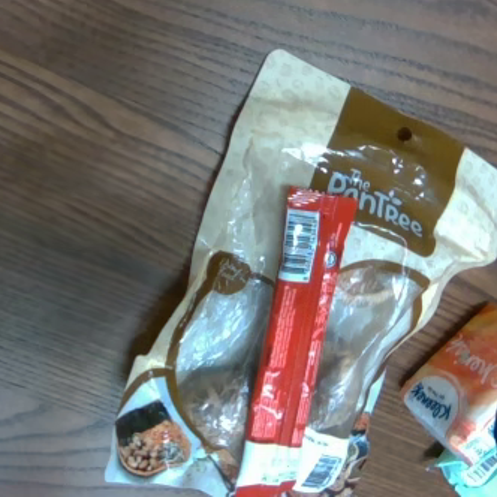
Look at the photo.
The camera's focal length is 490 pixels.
Q1. what's the forward distance to the red stick pack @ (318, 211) from the fingertips along the gripper's axis
[millimeters]
A1. 131 millimetres

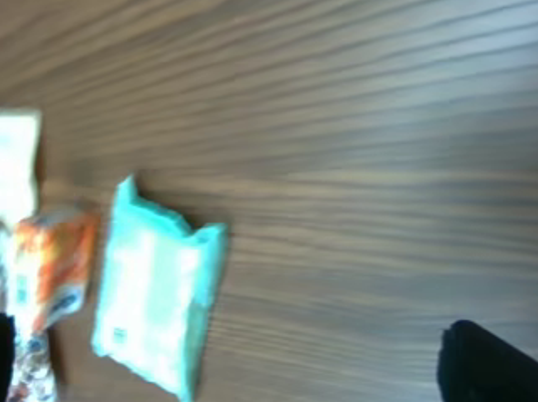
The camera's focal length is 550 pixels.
Q2. what's the forward distance to the packet @ (161, 257) from the fingertips along the gripper's axis
[millimeters]
A2. 191 millimetres

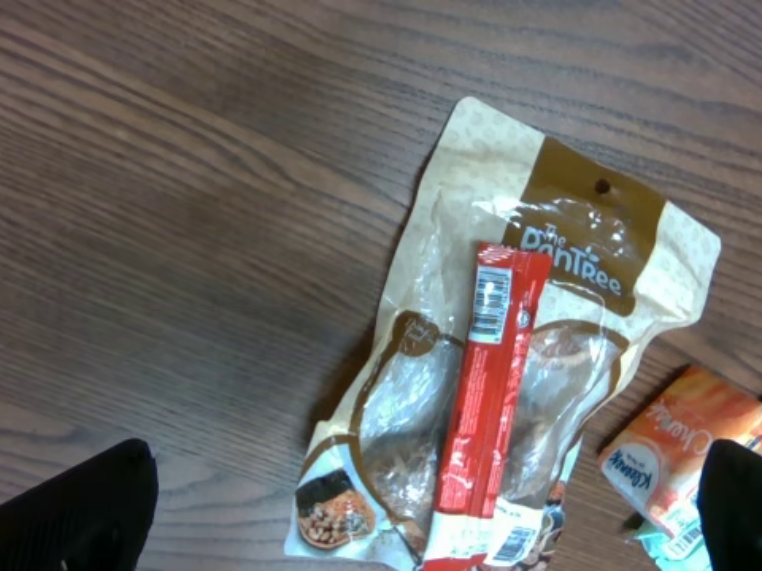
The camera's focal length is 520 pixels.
Q3. what's the forward distance to the cream-and-brown snack bag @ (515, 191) from the fingertips along the gripper's axis
[millimeters]
A3. 155 millimetres

